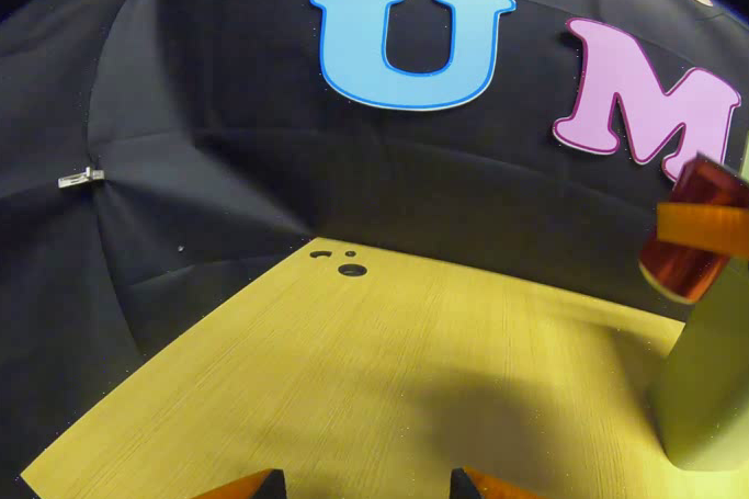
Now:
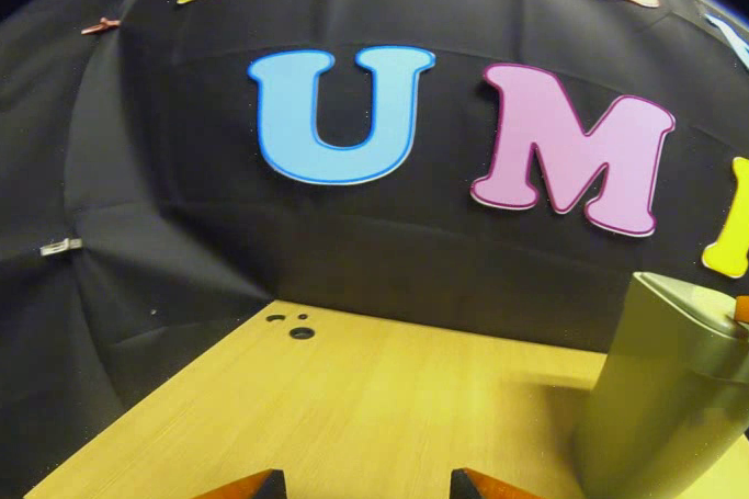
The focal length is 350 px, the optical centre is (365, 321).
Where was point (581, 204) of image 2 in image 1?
[659, 158]
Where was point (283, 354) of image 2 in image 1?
[329, 295]
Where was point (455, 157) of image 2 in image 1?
[537, 94]
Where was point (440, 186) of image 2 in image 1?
[520, 122]
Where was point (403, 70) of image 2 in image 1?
[483, 9]
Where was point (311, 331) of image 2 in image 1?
[362, 269]
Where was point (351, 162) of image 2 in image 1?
[425, 88]
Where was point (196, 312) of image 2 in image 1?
[230, 248]
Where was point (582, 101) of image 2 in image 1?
[661, 64]
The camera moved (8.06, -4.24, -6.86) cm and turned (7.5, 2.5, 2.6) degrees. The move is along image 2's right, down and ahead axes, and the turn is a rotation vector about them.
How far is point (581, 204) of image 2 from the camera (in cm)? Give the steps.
Match in image 1: (659, 158)
Lens distortion: too large to triangulate
Depth ≈ 50.1 cm
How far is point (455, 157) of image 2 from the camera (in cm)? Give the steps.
Match in image 1: (537, 94)
Lens distortion: too large to triangulate
Depth ≈ 52.2 cm
